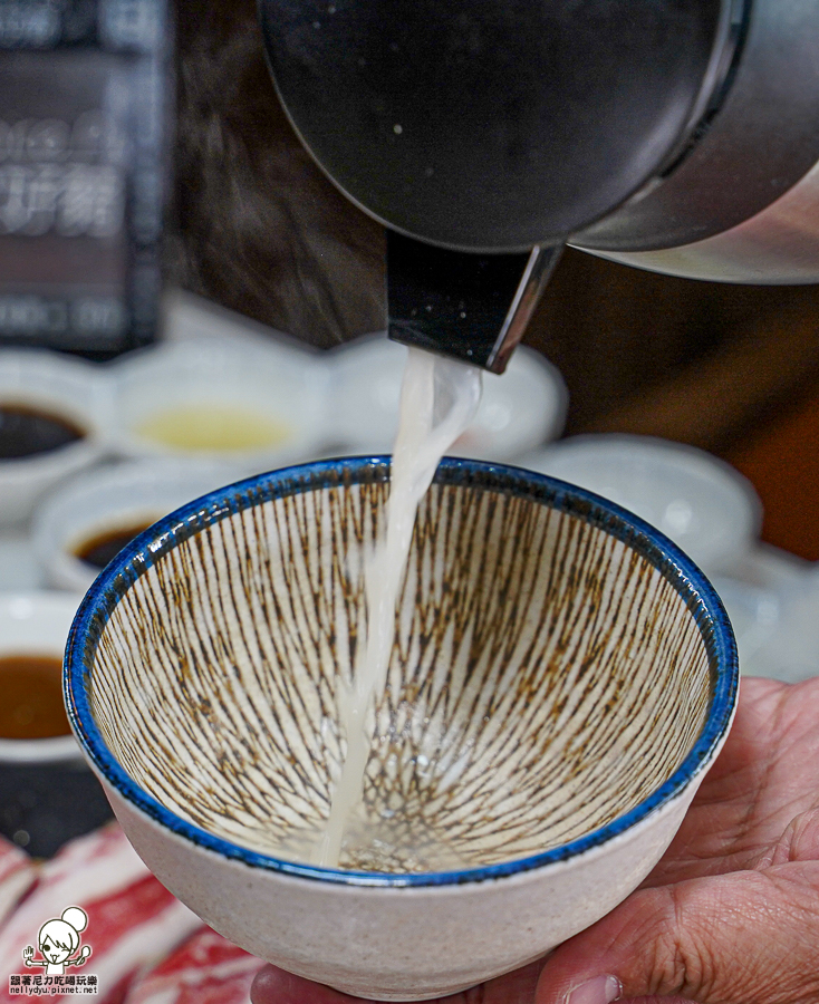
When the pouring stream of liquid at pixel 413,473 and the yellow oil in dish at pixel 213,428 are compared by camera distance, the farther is the yellow oil in dish.
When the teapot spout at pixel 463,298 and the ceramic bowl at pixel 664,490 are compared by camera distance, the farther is the ceramic bowl.
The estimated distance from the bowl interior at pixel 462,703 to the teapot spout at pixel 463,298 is 0.110 m.
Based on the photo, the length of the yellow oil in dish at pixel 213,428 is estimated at 0.054 m.
